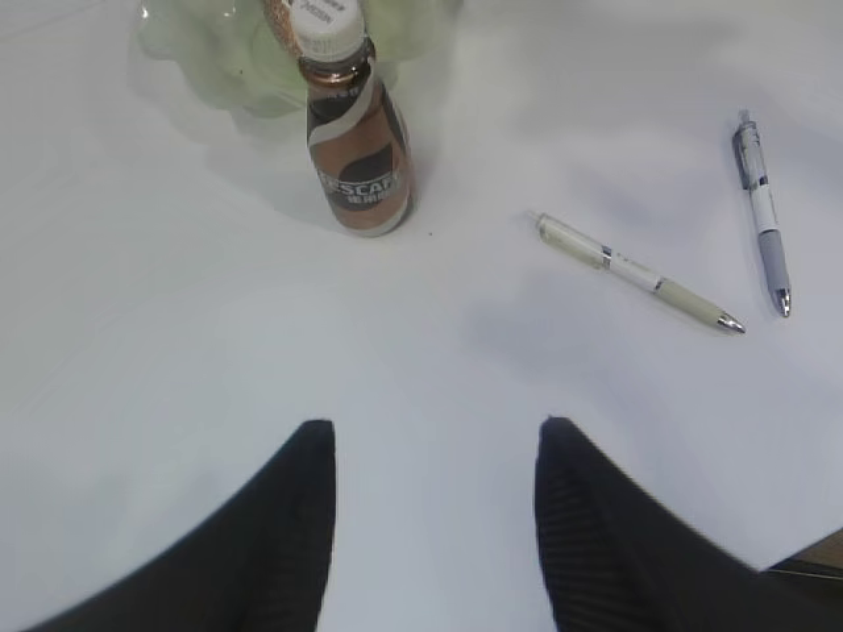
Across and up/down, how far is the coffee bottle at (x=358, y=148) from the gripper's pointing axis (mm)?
Go 38 mm to the left and 23 mm up.
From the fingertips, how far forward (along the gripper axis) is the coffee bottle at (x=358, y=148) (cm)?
Close to 24.4 cm.
